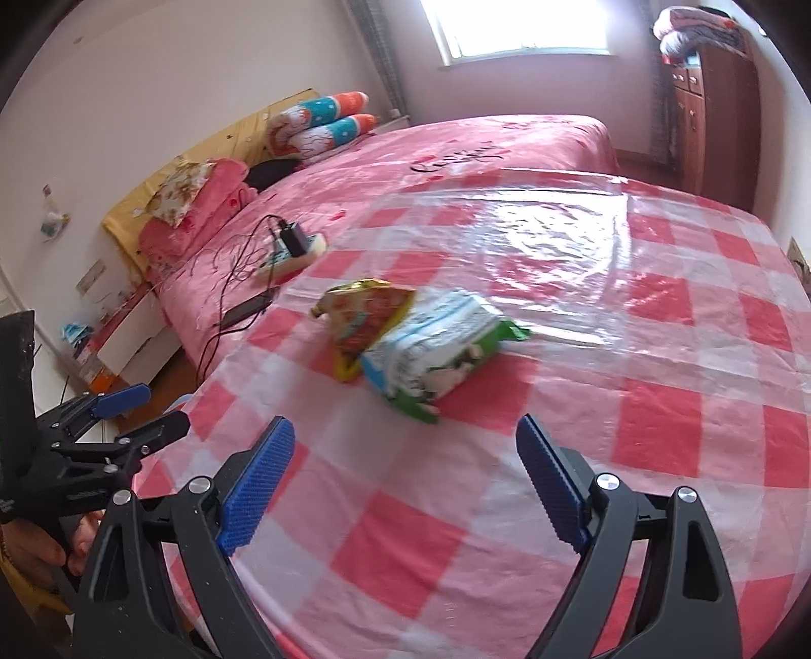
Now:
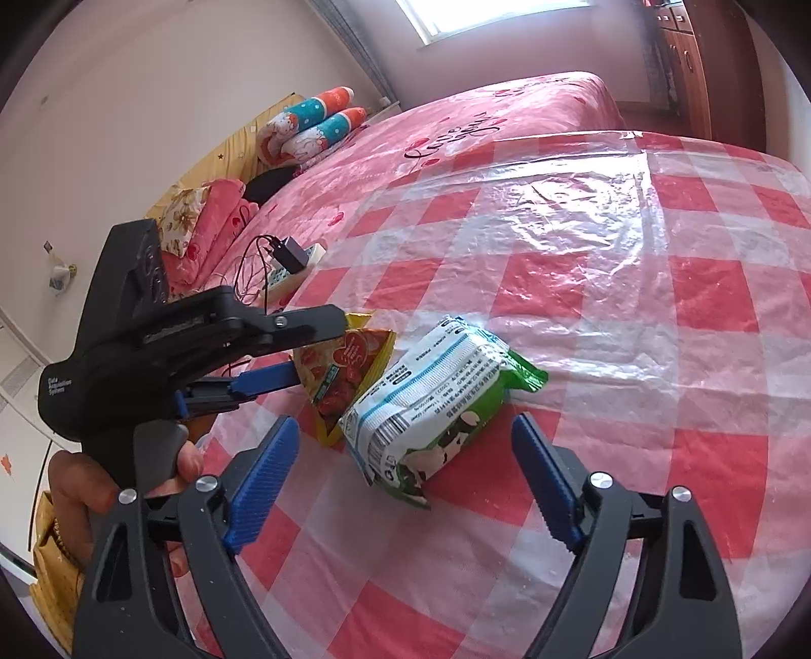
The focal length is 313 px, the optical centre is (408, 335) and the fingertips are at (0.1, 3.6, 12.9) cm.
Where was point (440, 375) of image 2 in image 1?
[454, 320]
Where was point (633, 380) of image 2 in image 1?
[592, 344]
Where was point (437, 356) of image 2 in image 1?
[451, 308]
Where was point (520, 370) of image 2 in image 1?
[511, 326]
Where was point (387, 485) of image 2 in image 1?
[406, 396]
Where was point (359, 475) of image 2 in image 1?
[376, 397]
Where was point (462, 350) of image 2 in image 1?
[470, 306]
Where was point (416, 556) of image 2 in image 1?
[424, 463]
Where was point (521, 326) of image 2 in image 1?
[511, 303]
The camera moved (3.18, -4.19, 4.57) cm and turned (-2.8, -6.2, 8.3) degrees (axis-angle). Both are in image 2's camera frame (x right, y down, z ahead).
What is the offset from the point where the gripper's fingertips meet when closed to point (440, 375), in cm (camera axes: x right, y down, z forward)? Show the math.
Match in image 1: (454, 320)
Lens distortion: small
Corrected for the turn = (454, 320) rotated by (2.8, 6.2, -8.3) degrees = (486, 295)
Shift in y = 295 - 375 = -80 px
Pixels from centre = 295 - 335 = -40 px
Depth = (focal length * move down - pixels from centre * move ahead) / shift = (313 * (-4.19) - (-40) * 4.57) / (-80) = (-1311.47 - (-182.8)) / (-80) = -1128.67 / (-80) = 14.1 cm
Right of the camera = (x - centre x) * depth / focal length = (440 - 408) * 14.1 / 313 = 1.4 cm
Down from the camera = (y - centre y) * depth / focal length = (375 - 335) * 14.1 / 313 = 1.8 cm
From the fingertips = (right, down, depth) - fingertips = (1.4, 1.8, 14.1) - (0.1, 3.6, 12.9) = (1.3, -1.8, 1.2) cm
Between the fingers? no
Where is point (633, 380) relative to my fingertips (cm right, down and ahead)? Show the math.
Match in image 1: (592, 344)
Lens distortion: too large to triangulate
Depth by eye ~ 11.7 cm
Right of the camera ~ 10.5 cm
Down from the camera ~ 2.1 cm
From the fingertips = (right, down, depth) - fingertips = (10.5, 2.1, 11.7) - (0.1, 3.6, 12.9) = (10.4, -1.5, -1.2) cm
Between the fingers? no
